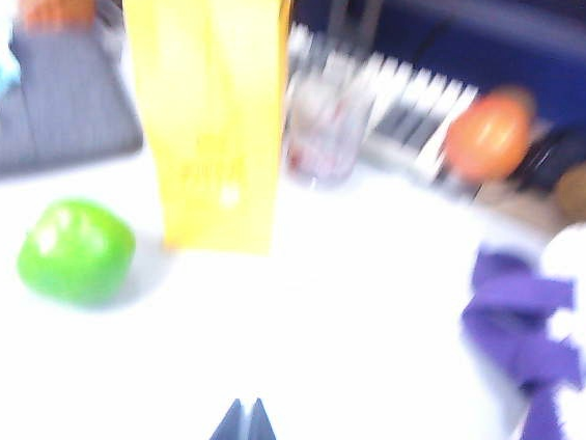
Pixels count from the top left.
In this photo, of the spot at pixel (464,215) and the bag @ (208,99), the more distant one is the spot at pixel (464,215).
In this photo, of the spot at pixel (333,436) and the spot at pixel (90,26), the more distant one is the spot at pixel (90,26).
In this photo, of the spot at pixel (194,0) and the spot at pixel (268,385), the more distant one is the spot at pixel (268,385).
Along the camera's viewing axis, the spot at pixel (337,97) is 0.46 m out.
The range from the camera to the spot at pixel (372,180) is 0.51 m.
